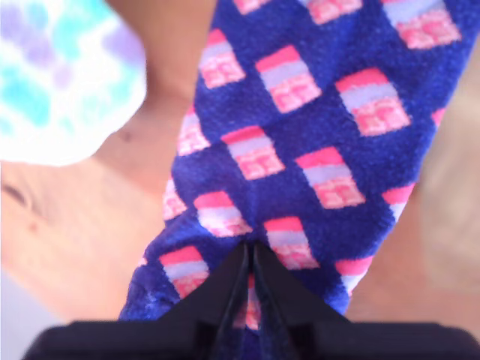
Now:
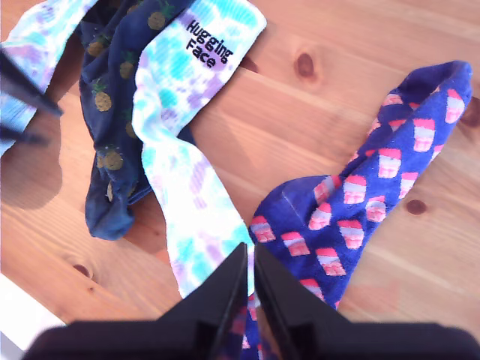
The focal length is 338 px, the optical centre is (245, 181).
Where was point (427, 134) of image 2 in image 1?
out of view
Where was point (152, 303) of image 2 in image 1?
[132, 260]
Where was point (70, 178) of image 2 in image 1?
out of view
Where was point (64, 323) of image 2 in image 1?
[7, 275]
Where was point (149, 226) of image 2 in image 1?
hidden
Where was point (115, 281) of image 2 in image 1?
[67, 218]
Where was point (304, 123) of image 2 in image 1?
out of view
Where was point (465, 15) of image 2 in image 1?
out of view
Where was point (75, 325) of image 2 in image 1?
on the gripper
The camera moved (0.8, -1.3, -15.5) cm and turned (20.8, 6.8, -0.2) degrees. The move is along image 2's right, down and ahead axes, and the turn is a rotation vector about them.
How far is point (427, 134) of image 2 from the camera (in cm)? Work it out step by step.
In image 1: out of view, so can't triangulate
Depth by eye ≈ 22.5 cm
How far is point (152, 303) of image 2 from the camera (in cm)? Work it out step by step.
In image 1: (132, 260)
Lens distortion: small
Without the rotation = (132, 260) rotated by (-20.8, -6.8, 0.2) degrees = (59, 417)
Shift in y = 417 - 303 = 114 px
Pixels from centre = 417 - 181 = 236 px
Depth = (focal length * move down - pixels from centre * move ahead) / shift = (338 * (-1.3) - 236 * (-15.5)) / 114 = (-439.4 - (-3658)) / 114 = 3218.6 / 114 = 28.2 cm
